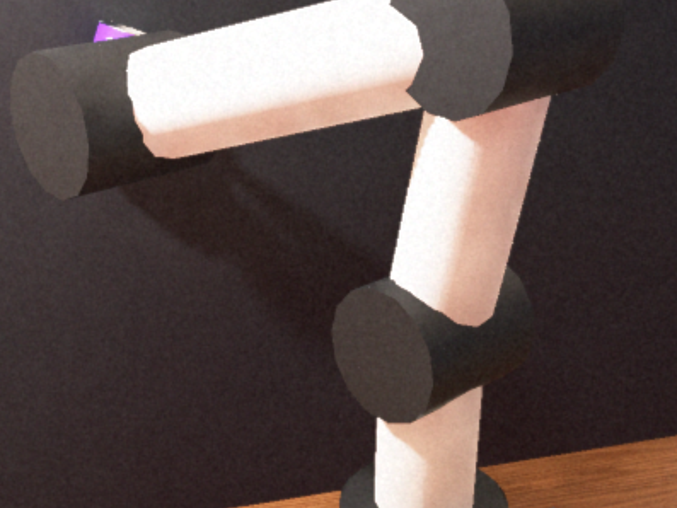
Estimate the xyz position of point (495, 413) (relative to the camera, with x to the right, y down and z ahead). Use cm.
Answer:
(20.2, 20.5, 147.0)

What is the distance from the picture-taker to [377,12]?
74.9cm

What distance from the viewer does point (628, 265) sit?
143.8cm

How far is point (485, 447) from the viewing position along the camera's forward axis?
4.880 feet

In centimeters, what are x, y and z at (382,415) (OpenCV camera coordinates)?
(3.3, 12.1, 86.2)

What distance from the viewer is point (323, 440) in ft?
4.630

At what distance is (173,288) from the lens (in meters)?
1.276

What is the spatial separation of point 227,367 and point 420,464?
1.609 feet

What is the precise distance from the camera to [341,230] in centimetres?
130.7

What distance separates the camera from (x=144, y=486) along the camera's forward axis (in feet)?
4.476

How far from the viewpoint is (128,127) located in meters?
0.817

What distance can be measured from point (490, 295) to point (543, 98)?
6.13 inches

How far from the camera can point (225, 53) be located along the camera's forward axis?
79.2 centimetres

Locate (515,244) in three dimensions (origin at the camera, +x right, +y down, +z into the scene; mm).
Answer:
(213, -11, 1379)
